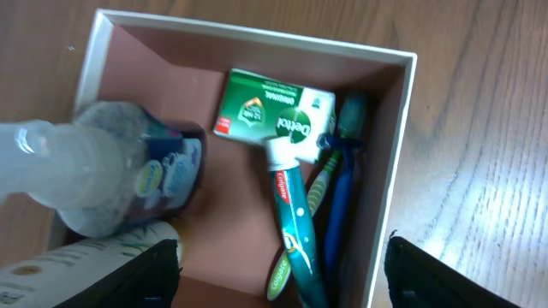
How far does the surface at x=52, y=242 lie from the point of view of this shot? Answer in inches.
7

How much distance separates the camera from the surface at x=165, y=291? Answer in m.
0.09

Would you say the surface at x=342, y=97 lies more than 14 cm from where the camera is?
yes

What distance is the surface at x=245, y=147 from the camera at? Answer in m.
0.24

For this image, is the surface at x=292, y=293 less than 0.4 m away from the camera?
yes

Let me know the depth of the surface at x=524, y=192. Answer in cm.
22

